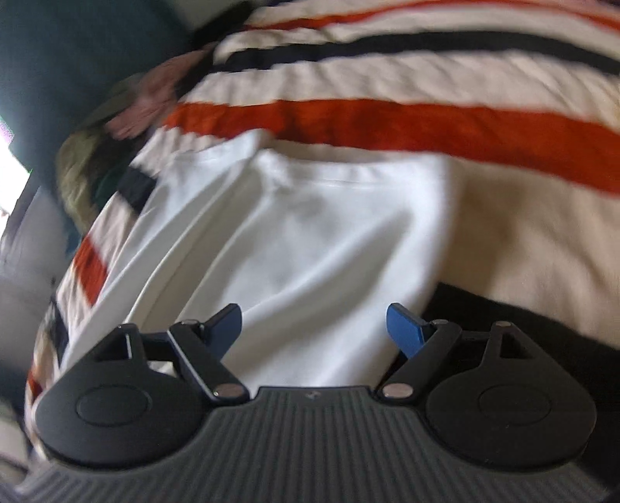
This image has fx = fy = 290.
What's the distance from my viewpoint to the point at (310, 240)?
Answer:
25.1 centimetres
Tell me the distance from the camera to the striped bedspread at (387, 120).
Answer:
29.1 centimetres
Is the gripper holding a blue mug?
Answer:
No, there is no blue mug in the gripper or anywhere else in view.
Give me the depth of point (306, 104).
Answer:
38.0 centimetres
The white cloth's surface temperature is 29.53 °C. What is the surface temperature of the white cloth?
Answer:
The white cloth's surface temperature is 29.53 °C.
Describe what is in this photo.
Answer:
A black gripper with blue fingertips is in front of a white piece of cloth lying on a striped bedspread, with other fabric blurred in the background.
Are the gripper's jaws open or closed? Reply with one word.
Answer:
Open
